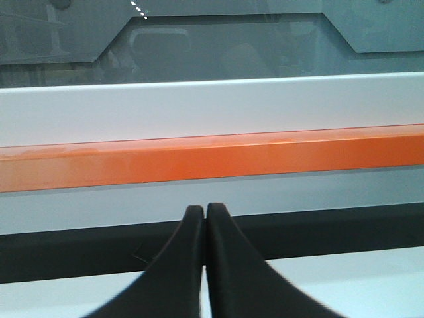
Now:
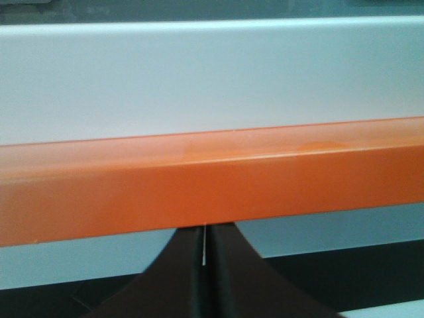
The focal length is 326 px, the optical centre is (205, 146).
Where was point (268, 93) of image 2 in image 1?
[264, 109]
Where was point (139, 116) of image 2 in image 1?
[197, 120]
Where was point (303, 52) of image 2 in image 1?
[282, 88]
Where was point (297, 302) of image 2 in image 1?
on the gripper
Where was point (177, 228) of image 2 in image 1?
on the gripper
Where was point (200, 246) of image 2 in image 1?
on the gripper
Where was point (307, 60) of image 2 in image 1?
[284, 92]
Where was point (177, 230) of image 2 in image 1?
on the gripper
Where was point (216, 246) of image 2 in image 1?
on the gripper
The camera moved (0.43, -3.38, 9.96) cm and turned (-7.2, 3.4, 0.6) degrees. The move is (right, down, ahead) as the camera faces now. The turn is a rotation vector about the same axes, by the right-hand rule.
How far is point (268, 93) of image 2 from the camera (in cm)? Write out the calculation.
Match in image 1: (264, 109)
Lens distortion: small
Without the rotation = (264, 109) rotated by (7.2, -3.4, -0.6) degrees = (245, 67)
Shift in y = 67 - 93 = -26 px
Pixels from centre = 67 - 146 = -79 px
Depth = (focal length * move down - pixels from centre * move ahead) / shift = (326 * (-3.38) - (-79) * 9.96) / (-26) = (-1101.88 - (-786.84)) / (-26) = -315.04 / (-26) = 12.1 cm
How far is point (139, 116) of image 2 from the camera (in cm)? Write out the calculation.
Match in image 1: (197, 120)
Lens distortion: small
Without the rotation = (197, 120) rotated by (7.2, -3.4, -0.6) degrees = (177, 78)
Shift in x = 177 - 139 = 38 px
Pixels from centre = 177 - 205 = -28 px
Depth = (focal length * move right - pixels from centre * move ahead) / shift = (326 * 0.43 - (-28) * 9.96) / 38 = (140.18 - (-278.88)) / 38 = 419.06 / 38 = 11.0 cm
